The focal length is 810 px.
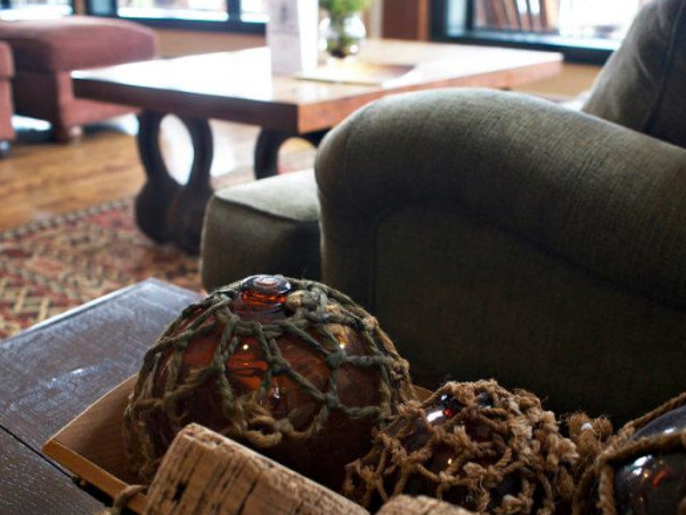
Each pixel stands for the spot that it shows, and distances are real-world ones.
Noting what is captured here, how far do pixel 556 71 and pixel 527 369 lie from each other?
1.84 metres

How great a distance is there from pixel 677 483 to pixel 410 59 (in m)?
2.26

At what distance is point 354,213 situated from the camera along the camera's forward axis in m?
0.99

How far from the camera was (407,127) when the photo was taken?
35.1 inches

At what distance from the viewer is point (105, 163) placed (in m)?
3.32

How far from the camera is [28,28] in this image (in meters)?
3.68

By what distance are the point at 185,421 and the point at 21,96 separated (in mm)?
3574

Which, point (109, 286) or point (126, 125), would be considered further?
point (126, 125)

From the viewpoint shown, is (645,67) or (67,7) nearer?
(645,67)

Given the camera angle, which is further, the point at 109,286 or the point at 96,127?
the point at 96,127

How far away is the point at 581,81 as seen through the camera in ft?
12.2

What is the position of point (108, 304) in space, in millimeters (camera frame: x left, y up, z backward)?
(290, -58, -1007)

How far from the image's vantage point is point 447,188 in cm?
88

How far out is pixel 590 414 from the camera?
0.87 meters

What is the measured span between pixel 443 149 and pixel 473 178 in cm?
5

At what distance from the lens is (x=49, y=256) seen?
89.6 inches

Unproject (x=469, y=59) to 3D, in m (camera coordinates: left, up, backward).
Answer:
(-0.39, 0.60, -2.48)

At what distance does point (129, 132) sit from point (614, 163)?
343 centimetres

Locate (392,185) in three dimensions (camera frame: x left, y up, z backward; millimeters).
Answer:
(-57, 81, -921)

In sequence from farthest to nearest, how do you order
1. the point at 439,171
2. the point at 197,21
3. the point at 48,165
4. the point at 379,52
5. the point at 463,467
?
the point at 197,21 > the point at 48,165 > the point at 379,52 > the point at 439,171 > the point at 463,467

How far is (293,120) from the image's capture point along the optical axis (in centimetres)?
170

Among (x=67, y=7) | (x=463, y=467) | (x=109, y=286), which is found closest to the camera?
(x=463, y=467)

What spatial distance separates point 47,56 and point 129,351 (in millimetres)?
2984
